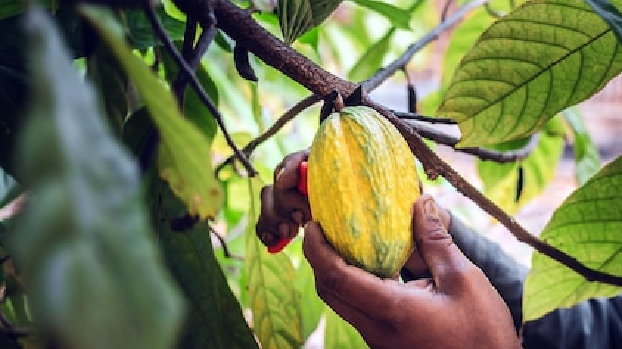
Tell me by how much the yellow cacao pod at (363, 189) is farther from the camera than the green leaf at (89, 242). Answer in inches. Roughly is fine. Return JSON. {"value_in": 16}
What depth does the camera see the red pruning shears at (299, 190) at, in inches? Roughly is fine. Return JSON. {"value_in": 47}
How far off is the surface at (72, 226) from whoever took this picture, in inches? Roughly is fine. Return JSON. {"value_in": 25}
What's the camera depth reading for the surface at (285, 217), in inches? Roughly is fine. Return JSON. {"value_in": 48}
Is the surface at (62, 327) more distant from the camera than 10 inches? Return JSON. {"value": true}
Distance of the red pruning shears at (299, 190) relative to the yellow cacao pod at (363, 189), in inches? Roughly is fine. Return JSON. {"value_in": 6}
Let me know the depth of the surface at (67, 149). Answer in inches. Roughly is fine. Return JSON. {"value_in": 26}
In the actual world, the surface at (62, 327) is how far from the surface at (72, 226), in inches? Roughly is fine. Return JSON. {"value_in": 2}
